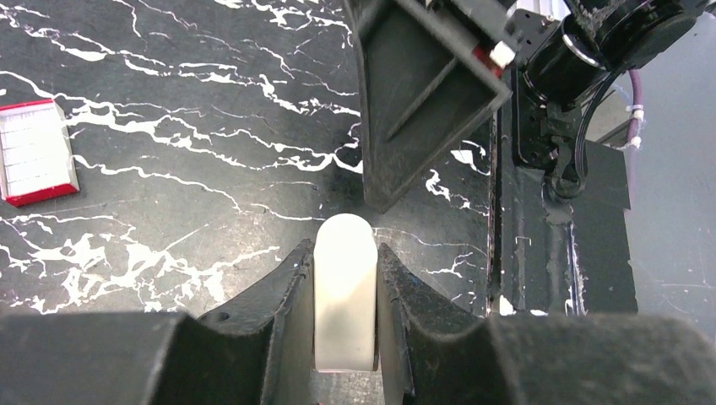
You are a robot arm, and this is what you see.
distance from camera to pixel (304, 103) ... 30.3 centimeters
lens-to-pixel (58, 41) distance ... 28.0 centimeters
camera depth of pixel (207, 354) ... 4.1 centimeters
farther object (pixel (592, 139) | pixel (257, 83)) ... Pixel (592, 139)
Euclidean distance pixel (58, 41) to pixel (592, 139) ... 47.1 centimeters
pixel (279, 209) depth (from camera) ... 26.4 centimeters
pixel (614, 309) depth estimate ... 28.5 centimeters
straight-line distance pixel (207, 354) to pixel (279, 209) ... 22.6 centimeters
